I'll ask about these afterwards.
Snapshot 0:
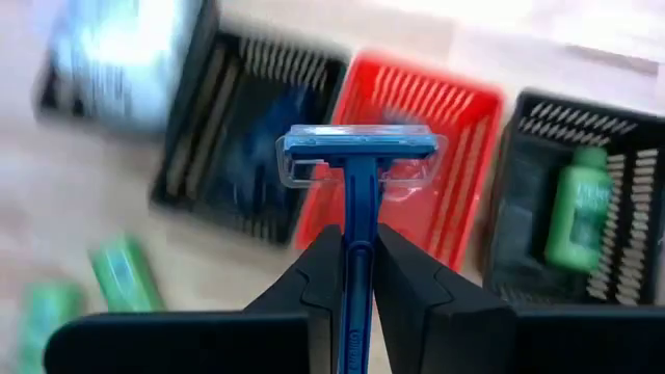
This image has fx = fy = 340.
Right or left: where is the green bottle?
right
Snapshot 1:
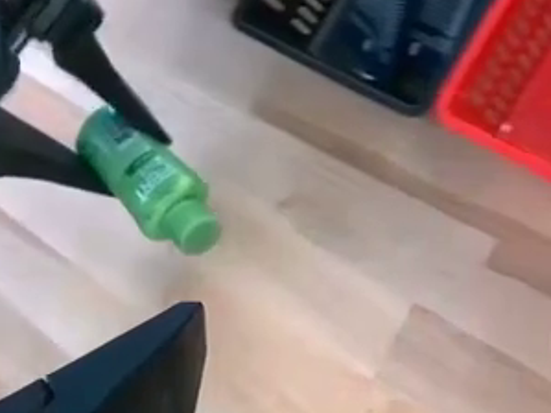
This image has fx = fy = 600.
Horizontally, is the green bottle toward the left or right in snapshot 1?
left
